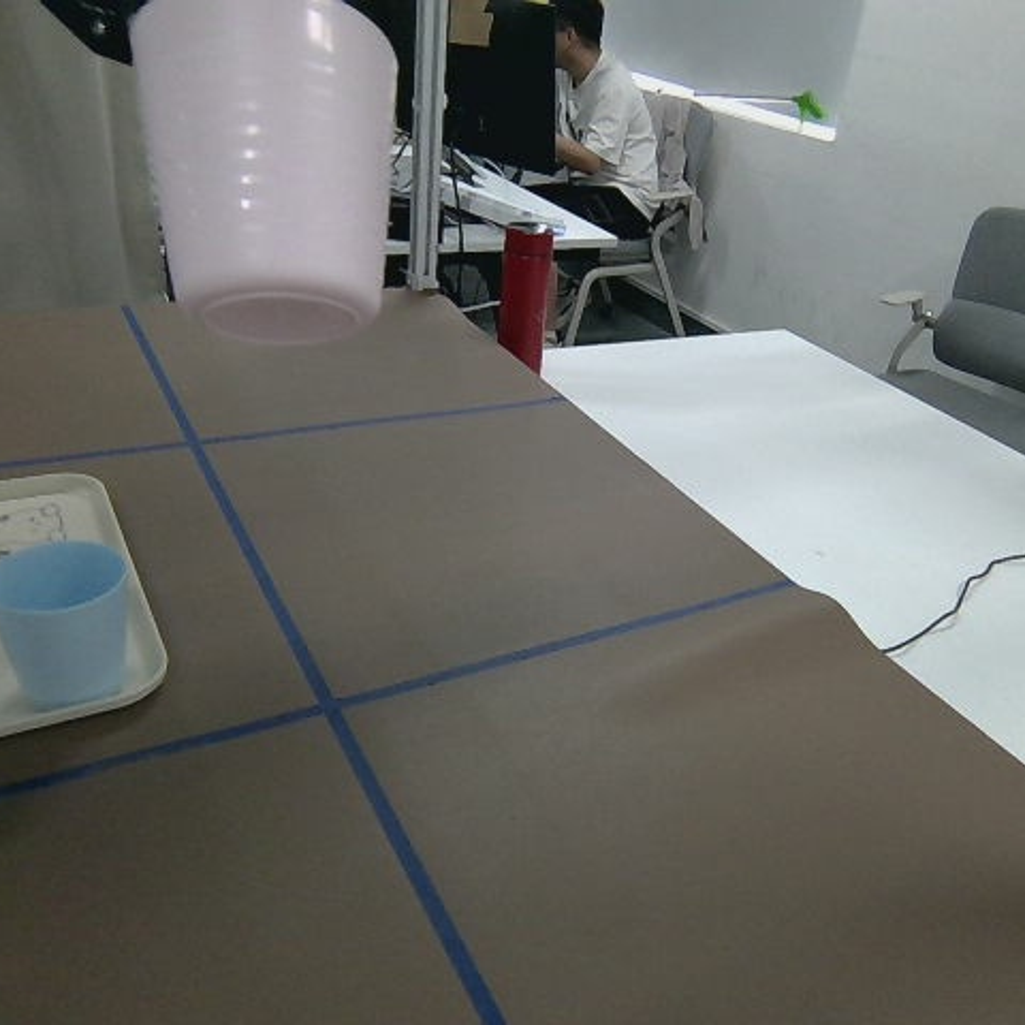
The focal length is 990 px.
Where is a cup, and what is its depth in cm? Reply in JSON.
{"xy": [52, 596], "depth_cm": 60.7}
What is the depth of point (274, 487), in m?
0.867
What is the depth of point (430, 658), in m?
0.690
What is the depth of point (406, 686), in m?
0.661
